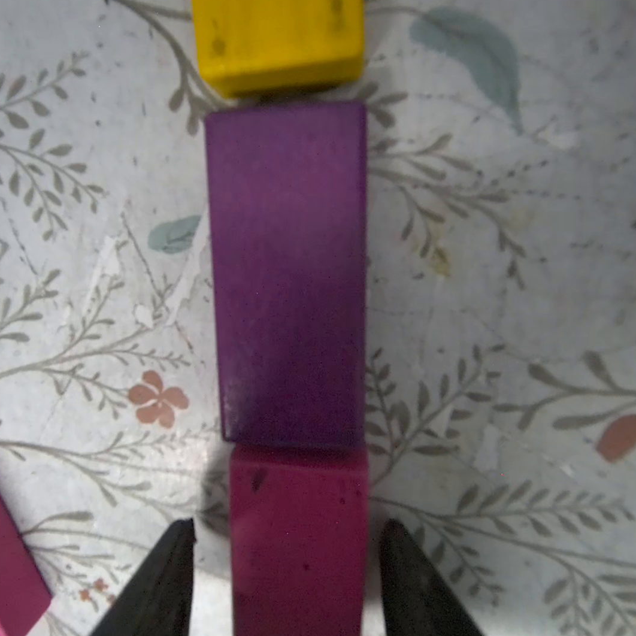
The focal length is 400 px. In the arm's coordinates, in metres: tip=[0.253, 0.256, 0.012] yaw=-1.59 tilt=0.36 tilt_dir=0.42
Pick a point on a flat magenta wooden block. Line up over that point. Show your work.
Flat magenta wooden block: at (299, 553)
Where the gripper would land: (292, 545)
Gap right in the image ~ 0.003 m
Gap up in the image ~ 0.007 m
Image right, in the arm's axes = (cos(yaw), sin(yaw)) = (cos(-1.59), sin(-1.59)) = (-0.019, -1.000)
Image up, in the arm's axes = (-sin(yaw), cos(yaw)) = (1.000, -0.019)
Move = gap right * image right + gap up * image up = 0.003 * (-0.019, -1.000) + 0.007 * (1.000, -0.019) = (0.007, -0.003) m
Goal = tip + move = (0.253, 0.256) + (0.007, -0.003) = (0.260, 0.253) m
Distance to move = sqrt(0.007**2 + (-0.003)**2) = 0.008 m
Lined up already (within 0.02 m)? 0.008 < 0.02, so yes
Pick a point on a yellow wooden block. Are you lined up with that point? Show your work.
Yellow wooden block: at (278, 25)
Where the gripper would land: (292, 545)
Gap right in the image ~ -0.001 m
Gap up in the image ~ 0.098 m
Image right, in the arm's axes = (cos(yaw), sin(yaw)) = (cos(-1.59), sin(-1.59)) = (-0.019, -1.000)
Image up, in the arm's axes = (-sin(yaw), cos(yaw)) = (1.000, -0.019)
Move = gap right * image right + gap up * image up = -0.001 * (-0.019, -1.000) + 0.098 * (1.000, -0.019) = (0.098, -0.001) m
Goal = tip + move = (0.253, 0.256) + (0.098, -0.001) = (0.351, 0.255) m
Distance to move = sqrt(0.098**2 + (-0.001)**2) = 0.098 m
Lined up (within 0.02 m)? 0.098 >= 0.02, so no
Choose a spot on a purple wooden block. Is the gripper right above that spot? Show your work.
Purple wooden block: at (287, 273)
Where the gripper would land: (292, 545)
Gap right in the image ~ 0.001 m
Gap up in the image ~ 0.060 m
Image right, in the arm's axes = (cos(yaw), sin(yaw)) = (cos(-1.59), sin(-1.59)) = (-0.019, -1.000)
Image up, in the arm's axes = (-sin(yaw), cos(yaw)) = (1.000, -0.019)
Move = gap right * image right + gap up * image up = 0.001 * (-0.019, -1.000) + 0.060 * (1.000, -0.019) = (0.060, -0.002) m
Goal = tip + move = (0.253, 0.256) + (0.060, -0.002) = (0.313, 0.254) m
Distance to move = sqrt(0.060**2 + (-0.002)**2) = 0.060 m
Lined up (within 0.02 m)? 0.060 >= 0.02, so no
